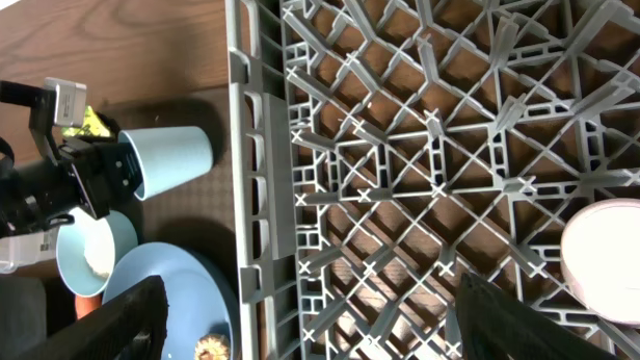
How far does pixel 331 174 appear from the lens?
34.3 cm

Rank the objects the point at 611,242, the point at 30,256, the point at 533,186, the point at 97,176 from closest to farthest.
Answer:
1. the point at 611,242
2. the point at 533,186
3. the point at 97,176
4. the point at 30,256

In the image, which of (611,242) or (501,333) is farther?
(611,242)

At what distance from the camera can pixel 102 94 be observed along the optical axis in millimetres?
505

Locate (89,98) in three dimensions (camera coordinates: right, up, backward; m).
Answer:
(-0.360, 0.128, -0.517)

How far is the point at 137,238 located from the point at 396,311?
1.180 ft

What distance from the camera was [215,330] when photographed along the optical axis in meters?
0.40

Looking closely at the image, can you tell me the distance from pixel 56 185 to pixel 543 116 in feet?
1.40

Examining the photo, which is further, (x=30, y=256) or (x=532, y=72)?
(x=30, y=256)

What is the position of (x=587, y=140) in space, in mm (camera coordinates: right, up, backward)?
(210, 31, -265)

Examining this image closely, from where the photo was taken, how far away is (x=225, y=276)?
40.0cm

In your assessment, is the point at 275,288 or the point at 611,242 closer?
the point at 611,242

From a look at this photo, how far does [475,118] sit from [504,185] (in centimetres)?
6.4

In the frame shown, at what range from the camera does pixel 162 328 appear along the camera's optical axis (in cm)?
9.0

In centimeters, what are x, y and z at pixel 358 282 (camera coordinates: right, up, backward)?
(3.7, -9.8, -32.5)

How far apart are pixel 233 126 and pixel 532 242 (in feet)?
0.88

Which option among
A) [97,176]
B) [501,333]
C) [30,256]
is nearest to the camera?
[501,333]

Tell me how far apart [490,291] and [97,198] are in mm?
340

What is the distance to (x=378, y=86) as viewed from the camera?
1.046ft

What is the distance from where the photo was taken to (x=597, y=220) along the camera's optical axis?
19.3 cm

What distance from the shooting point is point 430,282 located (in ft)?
1.03

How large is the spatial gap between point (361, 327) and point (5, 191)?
1.090 ft

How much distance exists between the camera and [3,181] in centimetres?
27.8
